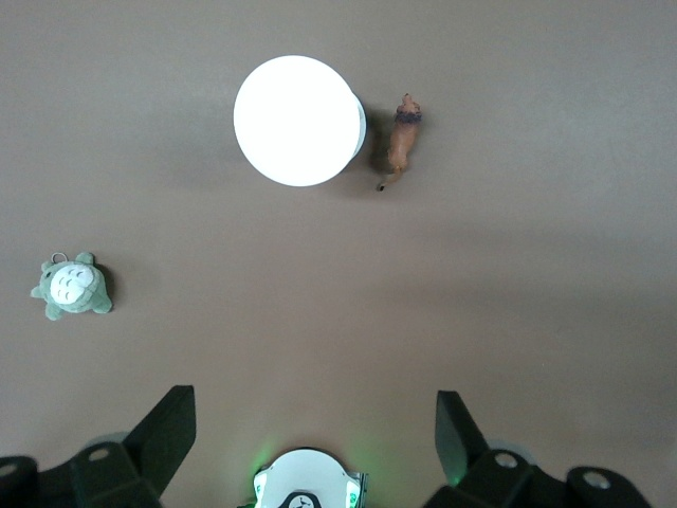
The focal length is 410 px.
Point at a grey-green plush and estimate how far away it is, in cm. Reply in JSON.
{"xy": [71, 288], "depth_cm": 59.5}
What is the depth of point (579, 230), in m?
0.61
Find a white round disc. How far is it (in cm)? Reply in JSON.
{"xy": [296, 119], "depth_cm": 36.8}
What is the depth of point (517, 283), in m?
0.64
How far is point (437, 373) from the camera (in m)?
0.68
